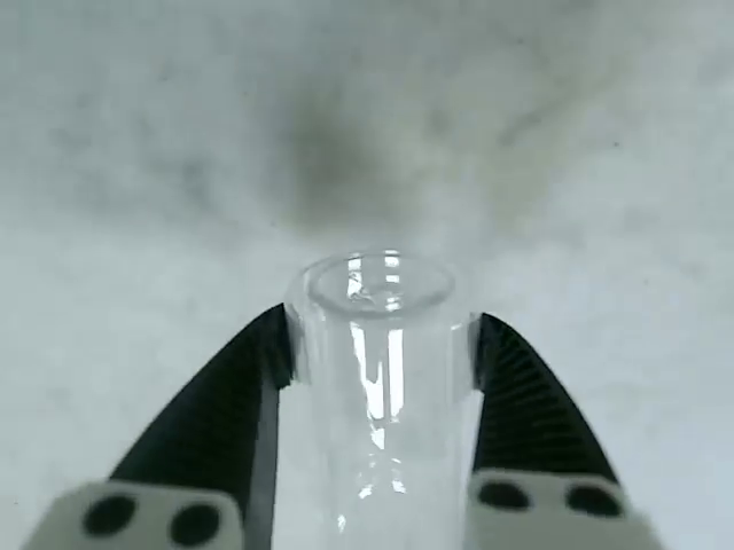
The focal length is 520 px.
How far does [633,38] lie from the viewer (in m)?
0.139

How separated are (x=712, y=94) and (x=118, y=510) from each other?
0.172 metres

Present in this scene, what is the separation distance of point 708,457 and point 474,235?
0.149 metres

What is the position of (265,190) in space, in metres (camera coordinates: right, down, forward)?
(-0.034, -0.026, 0.159)

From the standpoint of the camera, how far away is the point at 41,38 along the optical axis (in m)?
0.136

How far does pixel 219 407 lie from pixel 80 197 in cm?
9.7

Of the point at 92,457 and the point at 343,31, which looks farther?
the point at 92,457

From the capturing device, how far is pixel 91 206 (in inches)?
6.28

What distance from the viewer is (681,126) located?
150 mm

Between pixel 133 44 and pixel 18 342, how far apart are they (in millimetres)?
115

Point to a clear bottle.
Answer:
(379, 331)

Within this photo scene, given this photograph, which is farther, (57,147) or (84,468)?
(84,468)

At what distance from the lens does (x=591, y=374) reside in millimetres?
192

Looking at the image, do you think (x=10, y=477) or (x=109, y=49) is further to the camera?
(x=10, y=477)

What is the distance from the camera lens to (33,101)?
144 mm

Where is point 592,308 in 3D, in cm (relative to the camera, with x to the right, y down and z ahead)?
(7.4, 1.2, 18.0)

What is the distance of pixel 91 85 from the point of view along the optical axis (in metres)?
0.143

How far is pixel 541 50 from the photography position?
13.8cm
